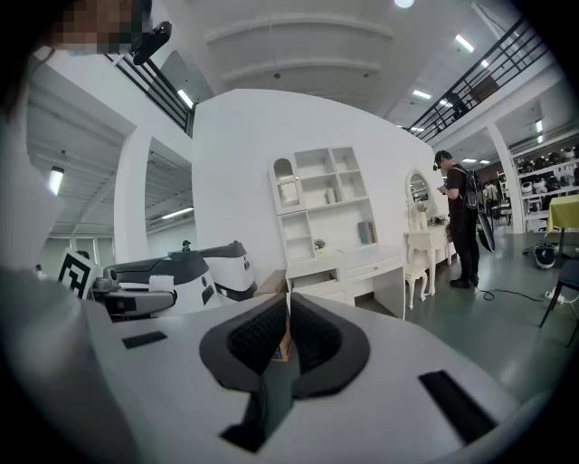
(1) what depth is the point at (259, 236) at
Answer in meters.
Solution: 1.58 metres
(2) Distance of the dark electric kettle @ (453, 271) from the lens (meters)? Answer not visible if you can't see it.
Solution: not visible
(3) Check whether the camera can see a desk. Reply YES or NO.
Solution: YES
